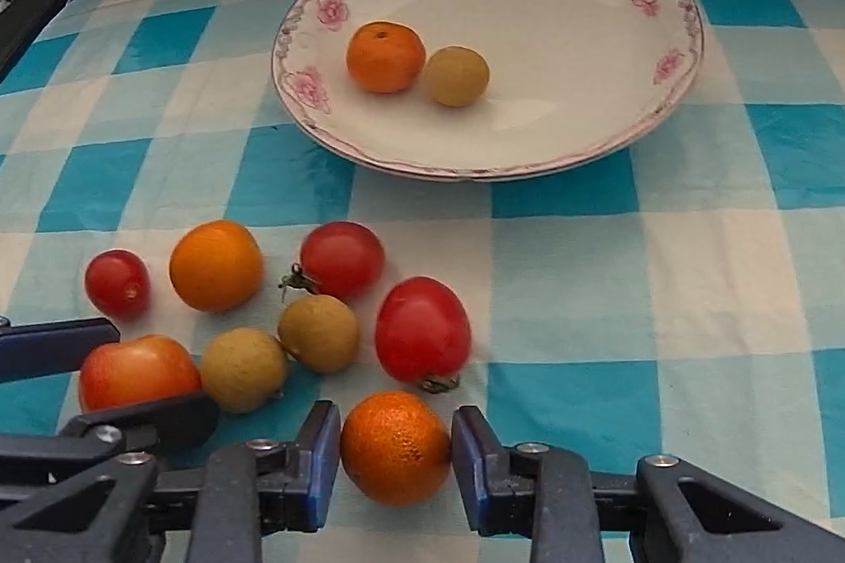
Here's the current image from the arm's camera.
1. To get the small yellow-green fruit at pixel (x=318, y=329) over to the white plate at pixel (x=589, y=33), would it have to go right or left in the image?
right
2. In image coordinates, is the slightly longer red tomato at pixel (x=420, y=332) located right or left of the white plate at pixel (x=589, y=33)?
left
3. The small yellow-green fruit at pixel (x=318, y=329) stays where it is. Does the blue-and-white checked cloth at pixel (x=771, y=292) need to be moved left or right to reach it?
left
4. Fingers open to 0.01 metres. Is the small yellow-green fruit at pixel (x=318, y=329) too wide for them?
yep
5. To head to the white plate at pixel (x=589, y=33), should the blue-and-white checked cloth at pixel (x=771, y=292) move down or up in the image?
up
